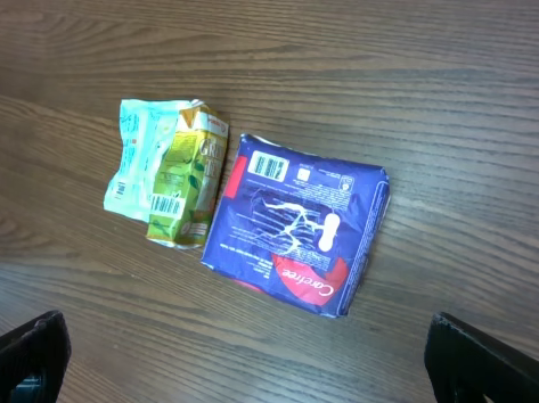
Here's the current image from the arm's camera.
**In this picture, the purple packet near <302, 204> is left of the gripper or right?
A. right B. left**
A

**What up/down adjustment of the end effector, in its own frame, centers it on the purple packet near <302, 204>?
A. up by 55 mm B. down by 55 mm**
B

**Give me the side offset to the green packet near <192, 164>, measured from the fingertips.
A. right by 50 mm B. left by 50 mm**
B

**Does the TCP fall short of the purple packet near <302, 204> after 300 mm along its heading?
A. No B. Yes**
A

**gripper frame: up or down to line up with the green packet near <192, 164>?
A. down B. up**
A

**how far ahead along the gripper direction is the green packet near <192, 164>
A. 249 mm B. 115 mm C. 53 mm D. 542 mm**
A

